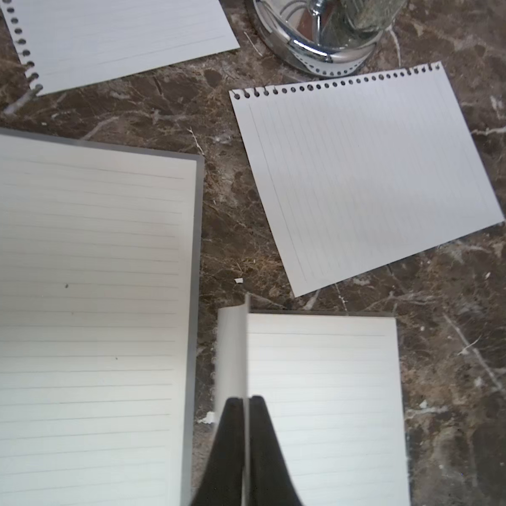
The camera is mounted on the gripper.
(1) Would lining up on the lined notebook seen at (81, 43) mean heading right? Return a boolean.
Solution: false
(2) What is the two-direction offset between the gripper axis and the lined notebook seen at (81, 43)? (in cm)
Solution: The gripper should go 13.2 cm left and 12.6 cm up.
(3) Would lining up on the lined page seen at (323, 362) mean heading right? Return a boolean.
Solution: true
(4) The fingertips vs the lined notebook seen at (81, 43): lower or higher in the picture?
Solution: In the picture, the fingertips appear lower than the lined notebook seen at (81, 43).
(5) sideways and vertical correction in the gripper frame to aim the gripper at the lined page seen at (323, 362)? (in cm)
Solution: The sideways and vertical offset from the gripper's axis to the lined page seen at (323, 362) is 6.3 cm right and 8.4 cm down.
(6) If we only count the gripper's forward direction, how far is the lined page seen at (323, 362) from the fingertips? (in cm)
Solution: The lined page seen at (323, 362): 9.8 cm.
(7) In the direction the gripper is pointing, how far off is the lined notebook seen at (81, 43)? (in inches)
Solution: Looks like 8.5 in.
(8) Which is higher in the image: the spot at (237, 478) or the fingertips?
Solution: The fingertips are higher in the image.
